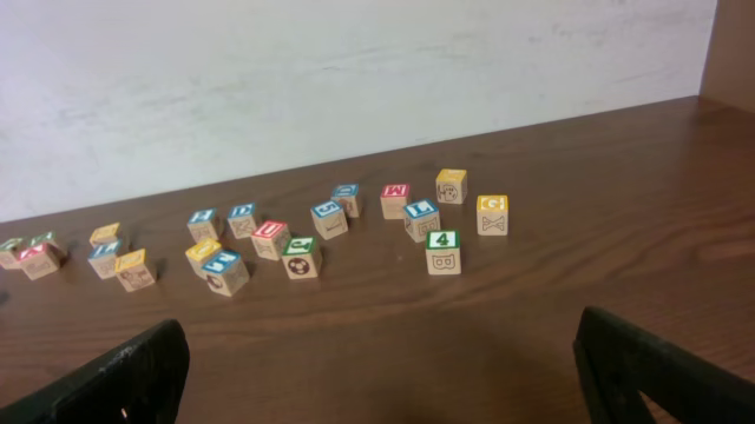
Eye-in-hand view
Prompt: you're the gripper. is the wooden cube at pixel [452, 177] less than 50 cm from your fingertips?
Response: yes

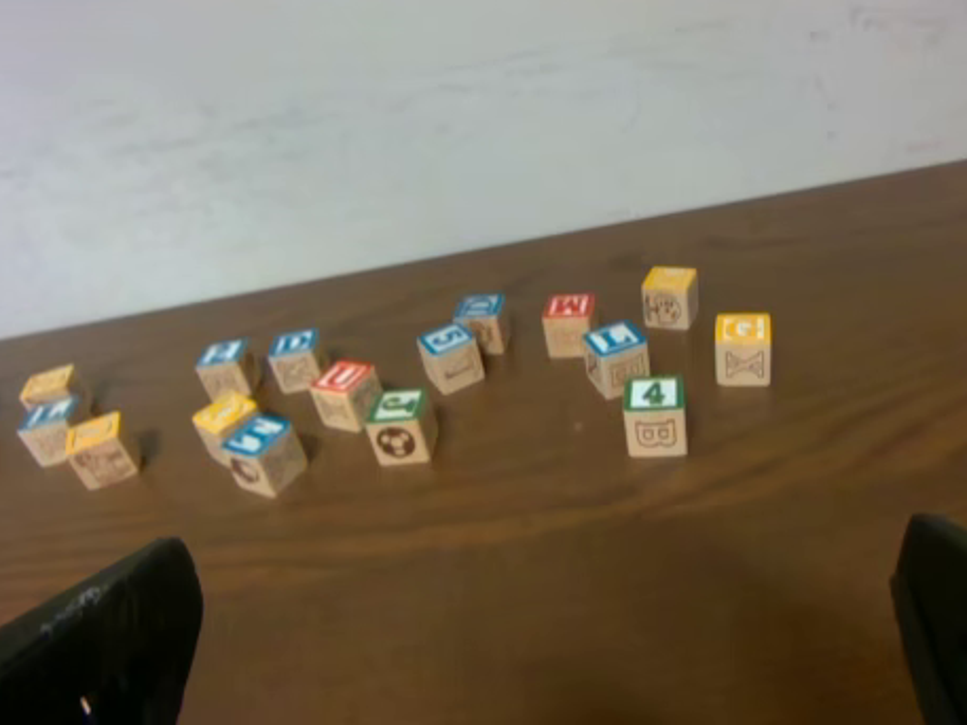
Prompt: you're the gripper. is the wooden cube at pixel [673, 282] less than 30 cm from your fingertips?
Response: no

